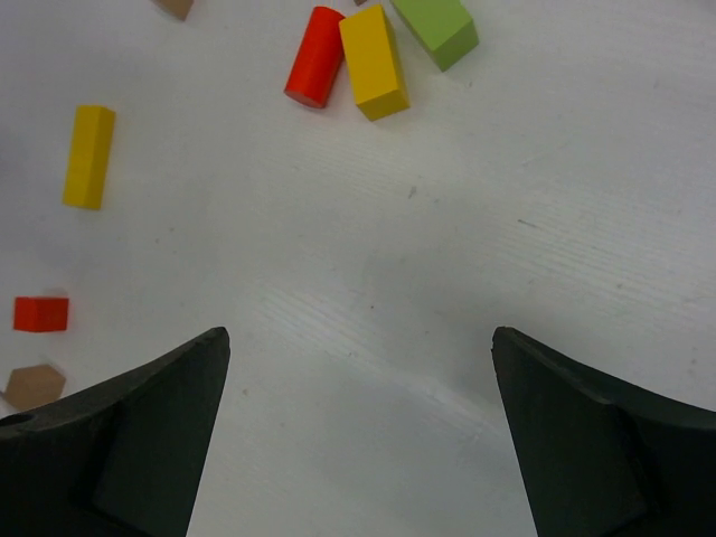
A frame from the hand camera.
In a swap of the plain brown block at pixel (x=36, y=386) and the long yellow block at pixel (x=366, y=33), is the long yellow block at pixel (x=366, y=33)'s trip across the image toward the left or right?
Left.
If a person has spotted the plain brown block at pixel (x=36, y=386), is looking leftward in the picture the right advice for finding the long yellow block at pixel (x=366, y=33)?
No.
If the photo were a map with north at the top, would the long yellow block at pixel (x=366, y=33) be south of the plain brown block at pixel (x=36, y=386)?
No.
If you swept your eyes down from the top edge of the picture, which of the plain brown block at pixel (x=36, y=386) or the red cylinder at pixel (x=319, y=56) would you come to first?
The red cylinder.
